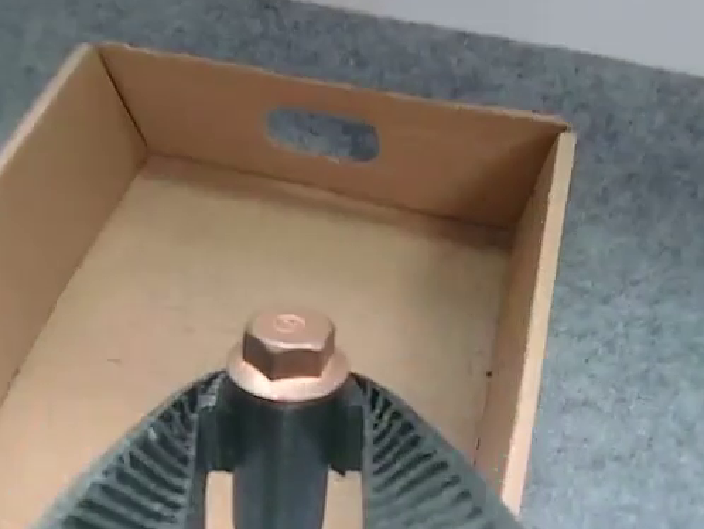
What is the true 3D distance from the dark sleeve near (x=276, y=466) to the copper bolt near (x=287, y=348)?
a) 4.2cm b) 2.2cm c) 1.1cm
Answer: b)
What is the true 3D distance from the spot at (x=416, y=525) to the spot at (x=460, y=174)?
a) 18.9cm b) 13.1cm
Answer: a)
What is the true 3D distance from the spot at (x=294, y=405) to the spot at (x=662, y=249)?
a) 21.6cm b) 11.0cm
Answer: a)
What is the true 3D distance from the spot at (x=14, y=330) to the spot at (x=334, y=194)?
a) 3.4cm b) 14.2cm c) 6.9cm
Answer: b)
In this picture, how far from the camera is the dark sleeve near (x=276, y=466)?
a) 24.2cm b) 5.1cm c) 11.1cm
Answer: c)
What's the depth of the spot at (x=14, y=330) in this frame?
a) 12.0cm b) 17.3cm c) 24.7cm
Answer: c)
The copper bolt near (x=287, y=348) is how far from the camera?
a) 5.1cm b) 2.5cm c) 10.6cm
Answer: c)
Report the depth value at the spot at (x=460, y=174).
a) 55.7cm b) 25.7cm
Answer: b)
